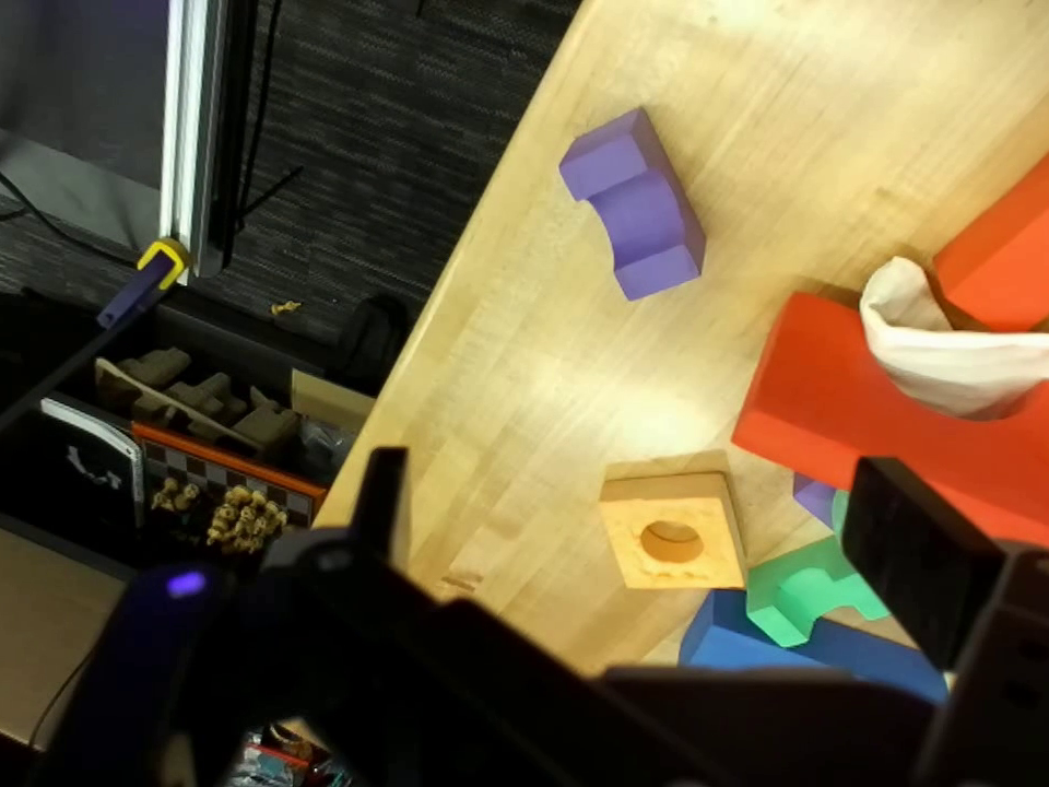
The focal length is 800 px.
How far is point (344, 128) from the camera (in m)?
1.499
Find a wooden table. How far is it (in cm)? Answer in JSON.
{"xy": [529, 384], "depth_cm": 48.9}
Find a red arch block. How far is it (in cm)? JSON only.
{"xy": [955, 453], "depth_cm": 34.9}
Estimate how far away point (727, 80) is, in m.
0.356
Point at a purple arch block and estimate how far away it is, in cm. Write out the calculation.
Position in the image: (641, 208)
Opposite edges: (595, 129), (674, 286)
Size in pixels = √((674 - 595)² + (286 - 129)²) = 176 px
Physical size ≈ 8.1 cm
Distance = focal length × physical size / size in pixels = 800 × 8.1 / 176 = 36.8 cm
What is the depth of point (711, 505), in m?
0.478
